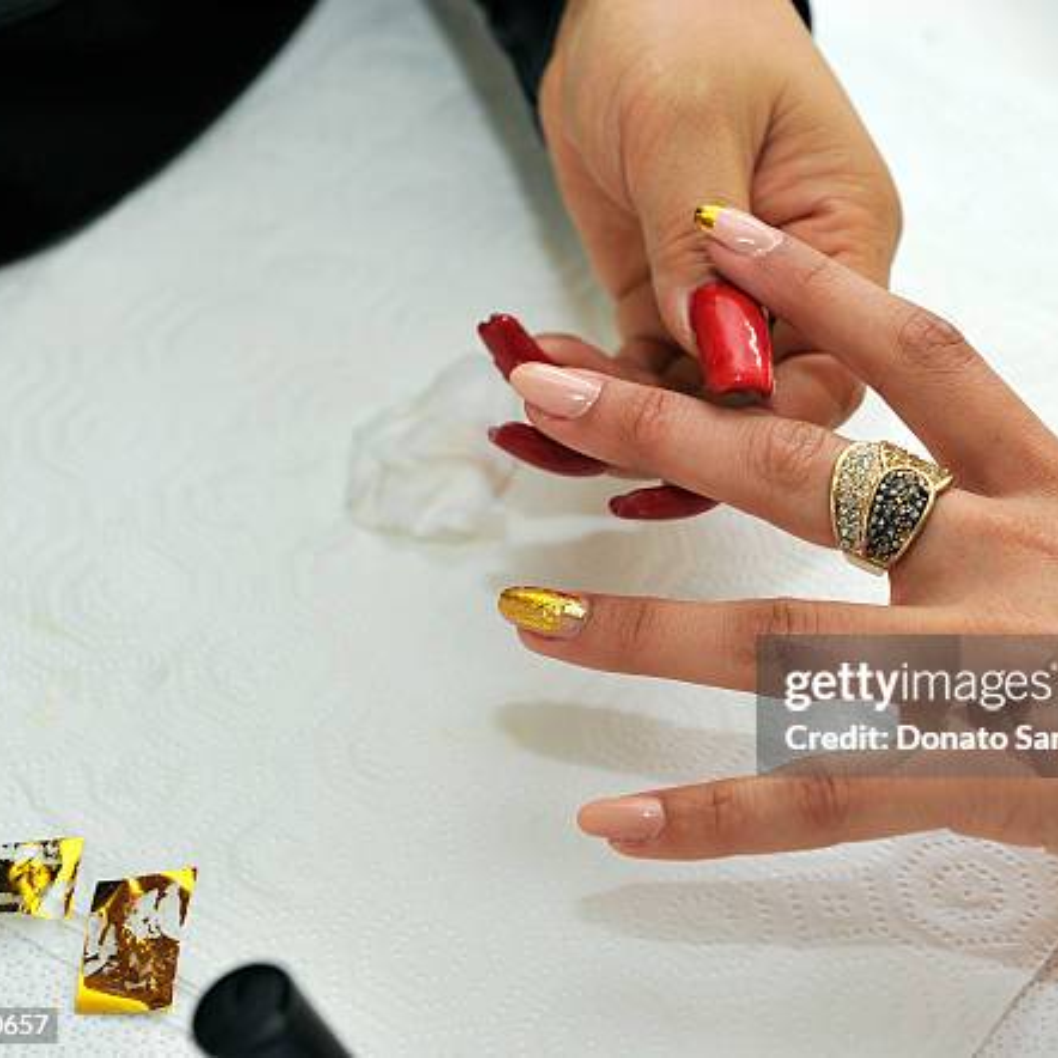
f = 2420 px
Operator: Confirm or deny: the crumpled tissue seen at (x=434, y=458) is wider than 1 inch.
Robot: yes
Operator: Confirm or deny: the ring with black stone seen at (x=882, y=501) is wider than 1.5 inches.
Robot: no
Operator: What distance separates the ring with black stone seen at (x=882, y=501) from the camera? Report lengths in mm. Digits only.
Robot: 514
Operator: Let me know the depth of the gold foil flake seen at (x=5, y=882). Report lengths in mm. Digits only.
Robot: 543
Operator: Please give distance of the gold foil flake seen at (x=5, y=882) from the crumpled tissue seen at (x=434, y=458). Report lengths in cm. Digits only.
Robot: 14.9
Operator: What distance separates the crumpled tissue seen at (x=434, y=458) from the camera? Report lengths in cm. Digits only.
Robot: 61.1
